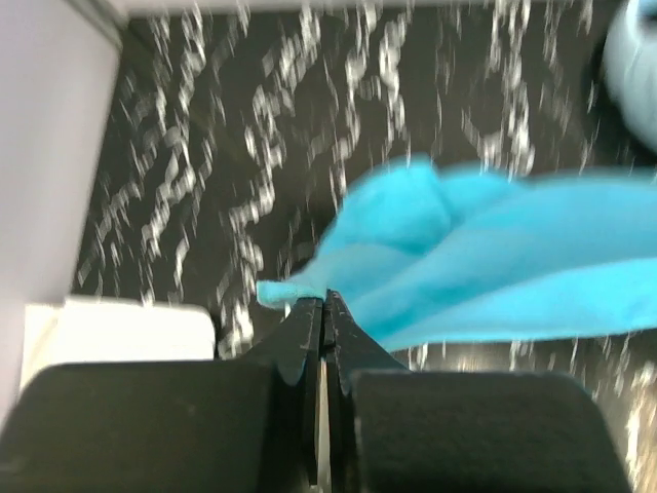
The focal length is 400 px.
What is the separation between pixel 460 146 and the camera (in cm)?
43.7

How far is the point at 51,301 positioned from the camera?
50.4cm

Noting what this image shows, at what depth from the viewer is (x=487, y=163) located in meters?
0.428

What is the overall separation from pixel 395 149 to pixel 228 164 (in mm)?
201

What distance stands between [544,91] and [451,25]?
133 millimetres

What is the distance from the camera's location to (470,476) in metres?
0.033

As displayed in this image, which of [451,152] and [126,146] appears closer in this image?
[451,152]

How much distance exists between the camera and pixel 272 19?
510 mm

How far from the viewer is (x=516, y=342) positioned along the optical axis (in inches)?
15.47

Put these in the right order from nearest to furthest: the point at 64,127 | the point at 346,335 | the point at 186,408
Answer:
the point at 186,408 → the point at 346,335 → the point at 64,127

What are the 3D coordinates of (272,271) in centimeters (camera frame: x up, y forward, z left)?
(-2.4, 45.3, 6.5)

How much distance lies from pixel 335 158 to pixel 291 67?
0.136m

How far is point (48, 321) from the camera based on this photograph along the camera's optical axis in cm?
48.8

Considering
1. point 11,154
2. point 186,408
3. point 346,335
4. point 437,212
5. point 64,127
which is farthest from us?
point 64,127

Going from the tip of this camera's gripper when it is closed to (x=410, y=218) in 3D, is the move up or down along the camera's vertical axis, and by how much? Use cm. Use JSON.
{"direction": "up", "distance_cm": 5.3}

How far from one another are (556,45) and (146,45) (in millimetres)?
514

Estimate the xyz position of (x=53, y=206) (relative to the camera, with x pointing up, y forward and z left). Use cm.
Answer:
(5.6, 50.9, 35.5)

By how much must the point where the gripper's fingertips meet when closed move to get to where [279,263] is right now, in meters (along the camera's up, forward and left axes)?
(0.004, 0.303, 0.055)

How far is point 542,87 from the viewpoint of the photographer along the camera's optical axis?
0.430 meters

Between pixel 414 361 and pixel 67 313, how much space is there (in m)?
0.527

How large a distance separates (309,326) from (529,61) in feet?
1.519

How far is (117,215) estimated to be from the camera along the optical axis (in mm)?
504

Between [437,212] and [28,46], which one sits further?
[28,46]

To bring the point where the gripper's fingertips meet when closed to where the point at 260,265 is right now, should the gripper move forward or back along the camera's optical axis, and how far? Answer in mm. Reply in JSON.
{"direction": "forward", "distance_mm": 307}

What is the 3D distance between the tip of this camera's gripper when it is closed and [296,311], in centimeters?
3.2

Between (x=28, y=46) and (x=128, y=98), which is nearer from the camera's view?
(x=28, y=46)

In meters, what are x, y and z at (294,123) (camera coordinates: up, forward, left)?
(0.152, 0.479, 0.043)
